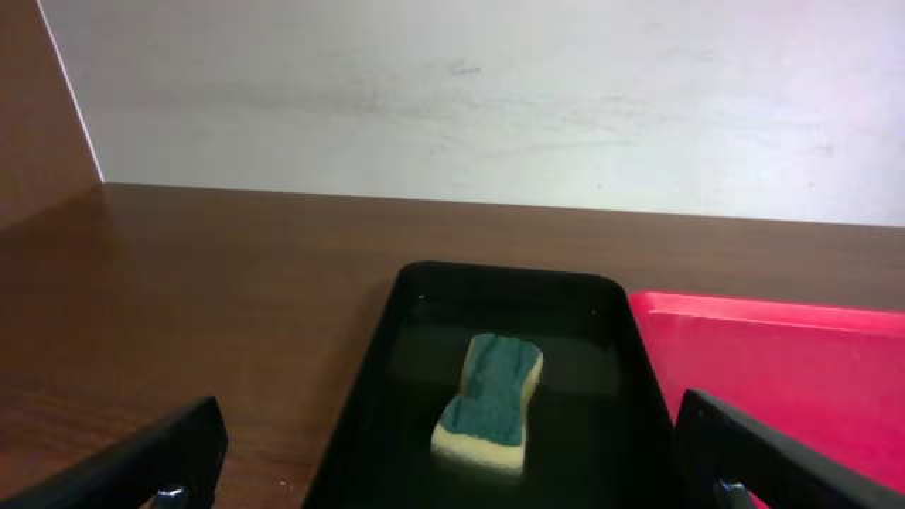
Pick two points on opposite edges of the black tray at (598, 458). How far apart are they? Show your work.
Actual span ~ 19.2 cm
Edges: (355, 385), (656, 385)
Span in pixels = 656 - 355 = 301 px
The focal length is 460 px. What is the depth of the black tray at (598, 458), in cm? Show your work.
Distance from the camera = focal length * actual span / span in pixels = 460 * 19.2 / 301 = 29.3 cm
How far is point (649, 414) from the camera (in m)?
0.283
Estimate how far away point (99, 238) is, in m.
0.518
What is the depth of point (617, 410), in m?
0.310
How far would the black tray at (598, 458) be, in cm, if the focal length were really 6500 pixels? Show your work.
Distance from the camera = focal length * actual span / span in pixels = 6500 * 19.2 / 301 = 414.6 cm
